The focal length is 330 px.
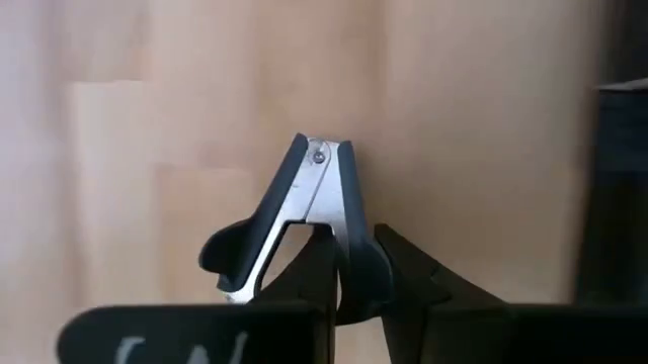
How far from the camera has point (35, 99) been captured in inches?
5.81

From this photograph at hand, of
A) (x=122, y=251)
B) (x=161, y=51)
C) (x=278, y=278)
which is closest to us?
(x=278, y=278)

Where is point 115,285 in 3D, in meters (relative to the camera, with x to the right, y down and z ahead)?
(-0.097, 0.046, 0.150)

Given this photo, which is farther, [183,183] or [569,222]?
[183,183]

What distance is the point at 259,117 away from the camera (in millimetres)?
117

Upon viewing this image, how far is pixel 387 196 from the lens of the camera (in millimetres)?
108

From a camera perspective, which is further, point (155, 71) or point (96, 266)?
point (96, 266)

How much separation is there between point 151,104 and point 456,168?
117 millimetres

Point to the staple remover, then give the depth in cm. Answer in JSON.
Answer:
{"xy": [294, 218], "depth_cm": 9.3}

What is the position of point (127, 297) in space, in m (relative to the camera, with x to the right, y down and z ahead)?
(-0.092, 0.052, 0.149)

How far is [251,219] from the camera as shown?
0.10 m

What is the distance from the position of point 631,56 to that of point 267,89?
10.2 centimetres

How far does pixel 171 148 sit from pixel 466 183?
0.11m

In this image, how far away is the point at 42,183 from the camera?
0.507ft

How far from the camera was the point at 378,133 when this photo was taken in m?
0.11

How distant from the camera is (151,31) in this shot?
0.12m

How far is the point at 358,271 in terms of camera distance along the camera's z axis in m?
0.09
